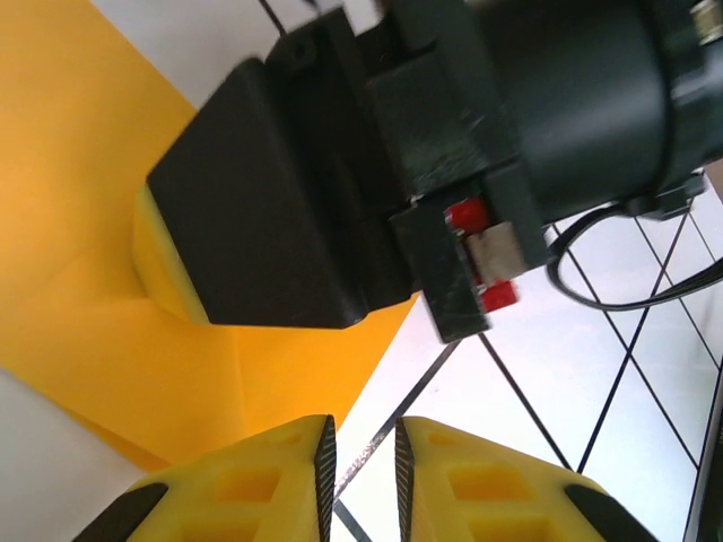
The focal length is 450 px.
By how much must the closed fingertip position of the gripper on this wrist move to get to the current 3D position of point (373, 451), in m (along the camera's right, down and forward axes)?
(0.004, 0.030, 0.068)

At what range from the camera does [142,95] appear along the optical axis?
0.145 metres

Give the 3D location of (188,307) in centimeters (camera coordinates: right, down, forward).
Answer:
(-3.9, 0.8, 10.2)

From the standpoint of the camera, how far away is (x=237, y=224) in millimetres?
94

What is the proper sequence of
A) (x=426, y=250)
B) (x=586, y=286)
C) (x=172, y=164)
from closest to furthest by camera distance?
(x=426, y=250) → (x=172, y=164) → (x=586, y=286)

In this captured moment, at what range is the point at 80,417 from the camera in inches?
4.56

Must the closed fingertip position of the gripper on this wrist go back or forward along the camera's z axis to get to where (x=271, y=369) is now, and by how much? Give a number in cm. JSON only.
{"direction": "forward", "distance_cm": 5.5}

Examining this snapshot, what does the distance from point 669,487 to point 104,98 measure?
0.352 meters

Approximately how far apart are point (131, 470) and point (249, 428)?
3.4 centimetres

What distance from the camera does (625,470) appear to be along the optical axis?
249mm

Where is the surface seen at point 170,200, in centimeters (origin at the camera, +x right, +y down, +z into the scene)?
(-4.2, -1.6, 9.8)

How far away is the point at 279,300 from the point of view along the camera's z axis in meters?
0.095

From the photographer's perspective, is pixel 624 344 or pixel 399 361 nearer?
pixel 399 361

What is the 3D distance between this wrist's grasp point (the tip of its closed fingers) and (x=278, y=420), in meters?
0.060

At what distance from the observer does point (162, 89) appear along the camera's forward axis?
149 mm

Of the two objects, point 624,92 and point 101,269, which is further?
point 101,269

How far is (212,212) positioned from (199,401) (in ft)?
0.216

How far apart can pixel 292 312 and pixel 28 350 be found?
73mm

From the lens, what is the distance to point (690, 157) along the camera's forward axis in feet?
0.297

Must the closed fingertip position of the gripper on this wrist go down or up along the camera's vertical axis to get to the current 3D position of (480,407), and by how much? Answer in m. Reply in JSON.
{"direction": "down", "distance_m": 0.025}

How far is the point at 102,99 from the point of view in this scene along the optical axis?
13.7 centimetres

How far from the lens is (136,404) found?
12.4 cm

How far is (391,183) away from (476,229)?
2.3 cm

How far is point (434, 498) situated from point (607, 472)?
9.07 inches

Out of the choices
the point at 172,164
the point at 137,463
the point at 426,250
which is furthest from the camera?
the point at 137,463

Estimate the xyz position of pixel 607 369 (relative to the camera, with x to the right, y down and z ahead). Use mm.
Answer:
(146, 57, 262)

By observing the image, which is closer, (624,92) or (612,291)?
(624,92)
